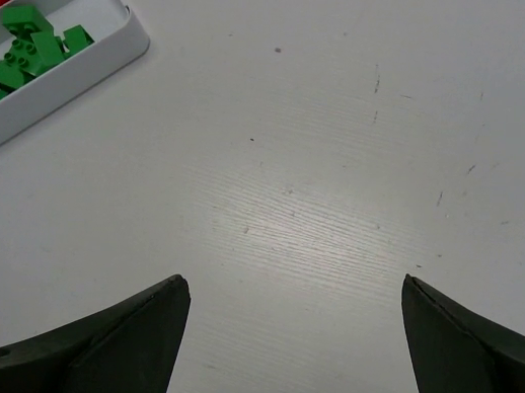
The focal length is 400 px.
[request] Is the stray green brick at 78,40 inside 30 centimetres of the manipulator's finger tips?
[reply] No.
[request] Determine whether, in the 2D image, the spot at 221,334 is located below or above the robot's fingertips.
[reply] Below.
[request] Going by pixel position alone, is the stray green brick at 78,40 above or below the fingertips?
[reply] Above.
